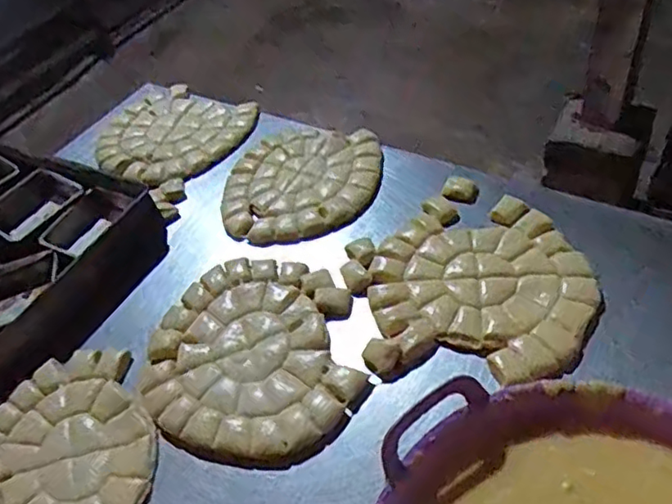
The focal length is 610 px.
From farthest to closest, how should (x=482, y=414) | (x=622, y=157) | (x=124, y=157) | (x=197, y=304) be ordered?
(x=622, y=157) → (x=124, y=157) → (x=197, y=304) → (x=482, y=414)

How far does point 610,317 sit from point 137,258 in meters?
0.541

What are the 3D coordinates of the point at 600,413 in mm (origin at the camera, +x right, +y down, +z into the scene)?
(196, 120, 448)

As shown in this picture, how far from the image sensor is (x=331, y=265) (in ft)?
2.314

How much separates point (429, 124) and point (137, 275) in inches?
67.31

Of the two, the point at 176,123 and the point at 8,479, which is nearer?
the point at 8,479

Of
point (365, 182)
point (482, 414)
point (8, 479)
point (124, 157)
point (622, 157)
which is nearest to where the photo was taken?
point (482, 414)

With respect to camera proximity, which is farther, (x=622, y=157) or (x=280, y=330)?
(x=622, y=157)

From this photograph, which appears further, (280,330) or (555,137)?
(555,137)

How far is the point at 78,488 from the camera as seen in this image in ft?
1.869

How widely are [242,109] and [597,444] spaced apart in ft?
2.365

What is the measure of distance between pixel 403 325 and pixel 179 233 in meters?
0.343

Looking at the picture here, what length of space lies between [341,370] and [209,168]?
0.415 m

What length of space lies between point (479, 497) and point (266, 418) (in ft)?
0.748

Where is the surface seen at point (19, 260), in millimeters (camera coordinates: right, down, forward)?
(-399, 11, 762)

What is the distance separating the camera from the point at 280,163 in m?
0.844

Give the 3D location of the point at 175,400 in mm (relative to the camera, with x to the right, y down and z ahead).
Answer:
(-163, 151, 614)

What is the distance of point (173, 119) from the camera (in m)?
0.979

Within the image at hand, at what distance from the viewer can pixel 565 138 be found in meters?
1.539

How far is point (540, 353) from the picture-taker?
1.897 ft

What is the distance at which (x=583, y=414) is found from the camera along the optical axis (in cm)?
45.3

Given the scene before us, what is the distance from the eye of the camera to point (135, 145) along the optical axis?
918 millimetres

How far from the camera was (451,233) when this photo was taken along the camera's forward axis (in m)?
0.700
